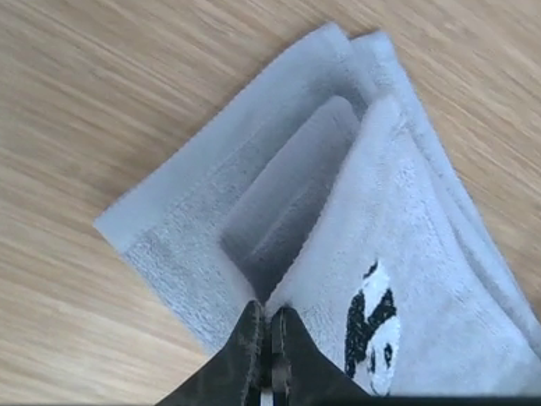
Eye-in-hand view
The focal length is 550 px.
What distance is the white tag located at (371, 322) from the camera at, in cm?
21.9 centimetres.
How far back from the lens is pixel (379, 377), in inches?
9.0 inches.
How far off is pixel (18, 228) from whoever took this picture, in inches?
7.9 inches.
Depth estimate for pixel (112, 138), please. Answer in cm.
20.5 centimetres.
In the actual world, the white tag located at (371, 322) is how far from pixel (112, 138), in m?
0.123 metres.
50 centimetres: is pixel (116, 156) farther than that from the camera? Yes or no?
No.
